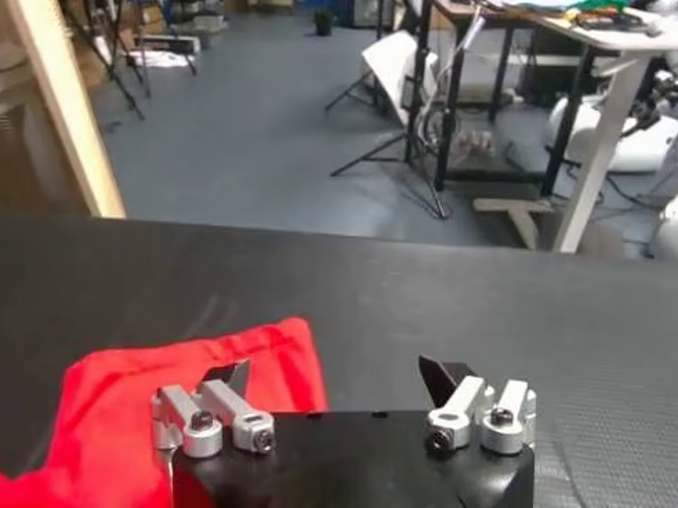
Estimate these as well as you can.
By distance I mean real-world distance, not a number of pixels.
the spot at pixel <445, 238> → the spot at pixel <391, 203> length: 0.33 metres
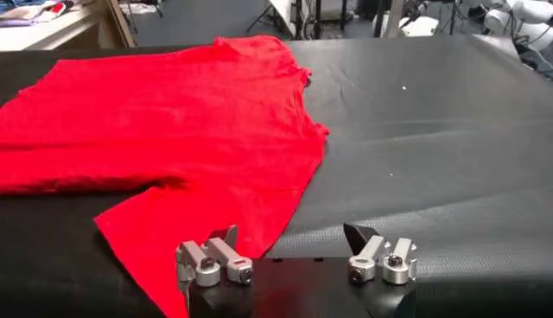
the spot at pixel <378, 224> → the spot at pixel <439, 286> length: 0.07 metres
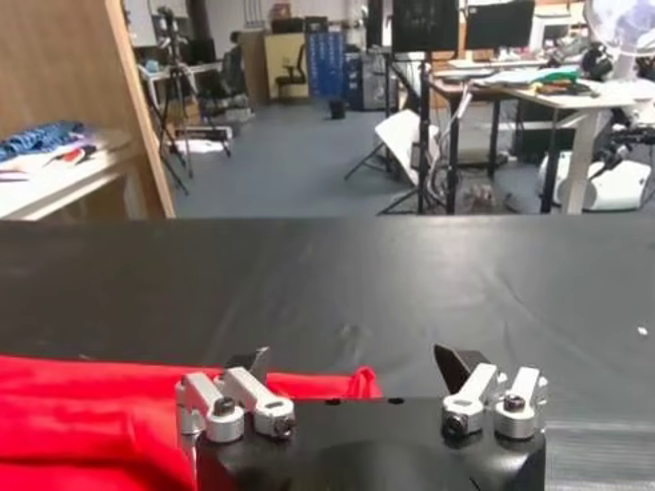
the spot at pixel <347, 211> → the spot at pixel <46, 272> length: 2.32 metres
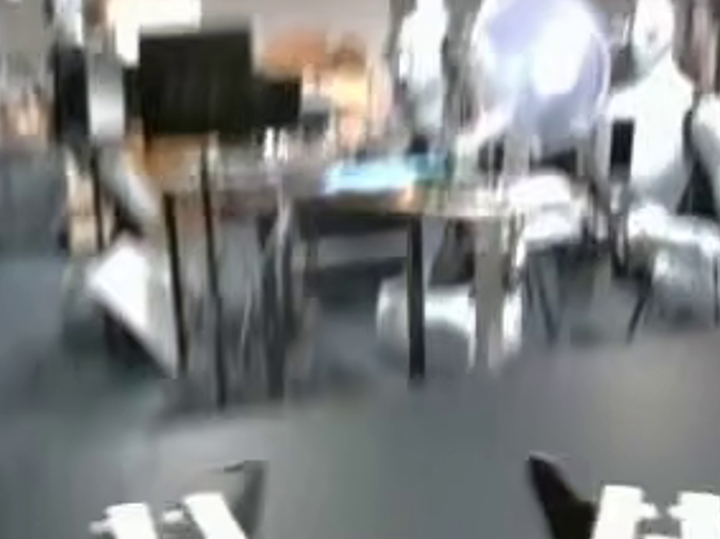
the spot at pixel <72, 382> → the spot at pixel <507, 36> length: 2.18 metres
